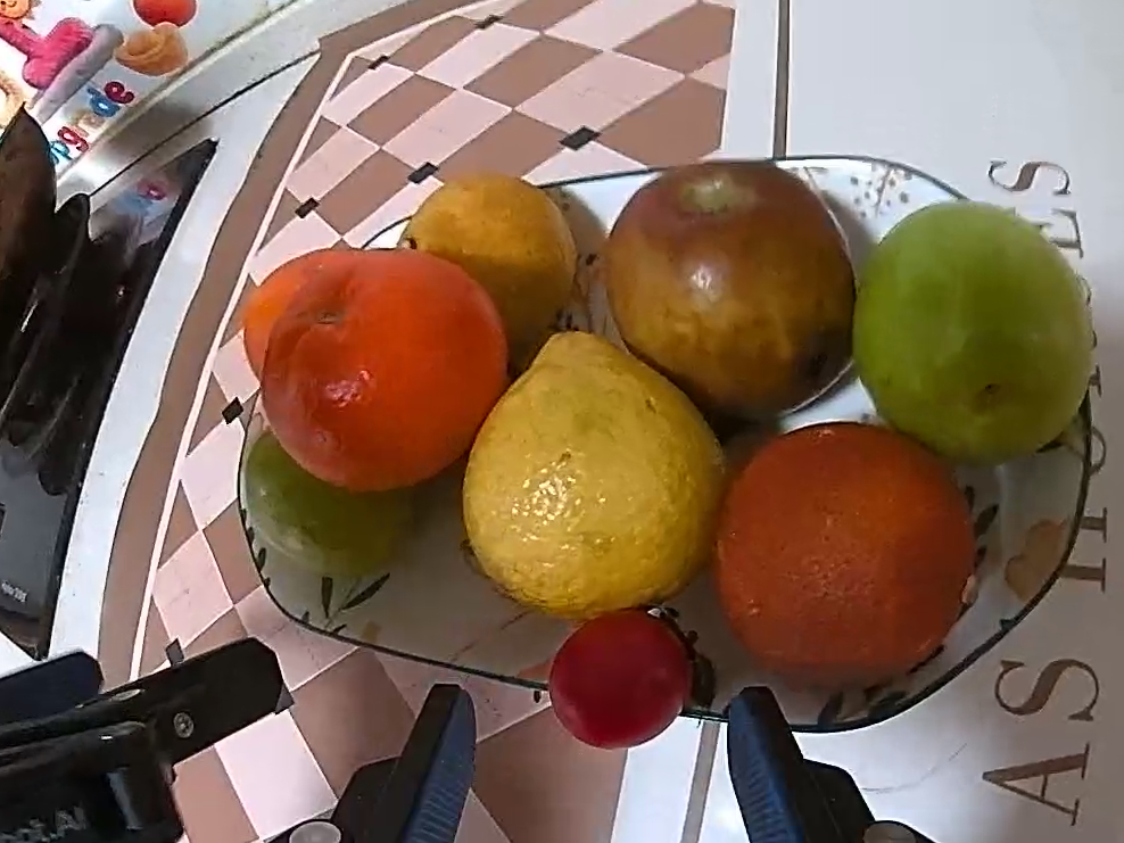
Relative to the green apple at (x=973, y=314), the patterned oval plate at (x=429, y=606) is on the left in the image.
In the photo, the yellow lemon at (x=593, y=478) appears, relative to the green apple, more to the left.
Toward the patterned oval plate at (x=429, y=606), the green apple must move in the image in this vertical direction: down.
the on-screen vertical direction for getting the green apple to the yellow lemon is down
